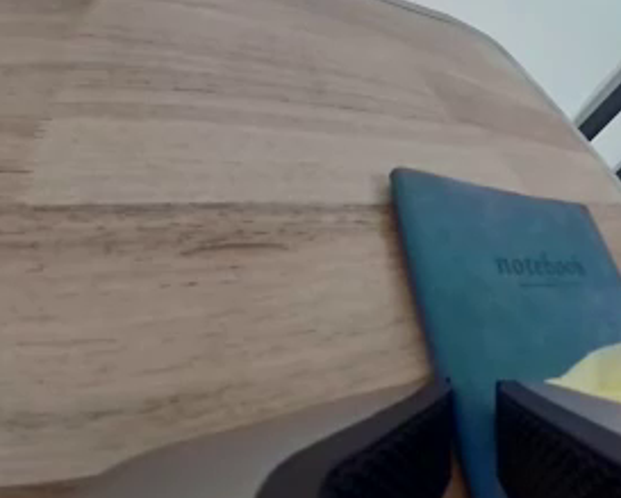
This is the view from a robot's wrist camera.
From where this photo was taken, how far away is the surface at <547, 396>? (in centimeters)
8.0 cm.

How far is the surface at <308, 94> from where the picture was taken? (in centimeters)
18.6 cm.

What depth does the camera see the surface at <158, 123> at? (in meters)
0.145 m.

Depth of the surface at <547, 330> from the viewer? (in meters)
0.122 m.

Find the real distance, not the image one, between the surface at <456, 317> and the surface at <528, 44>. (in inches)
45.2 in.

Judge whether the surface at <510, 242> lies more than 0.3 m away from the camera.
No.

